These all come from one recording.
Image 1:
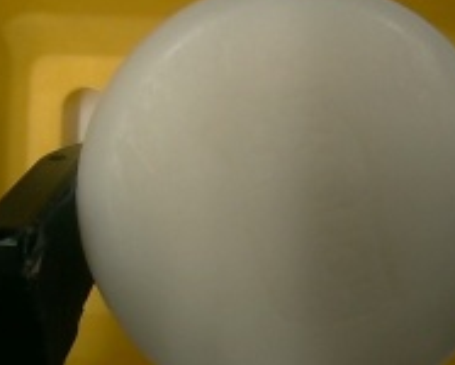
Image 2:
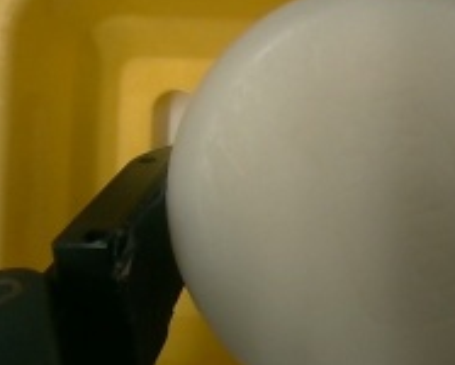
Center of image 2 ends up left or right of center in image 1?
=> left
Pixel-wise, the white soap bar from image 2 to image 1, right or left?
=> left
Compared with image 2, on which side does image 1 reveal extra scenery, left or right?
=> right
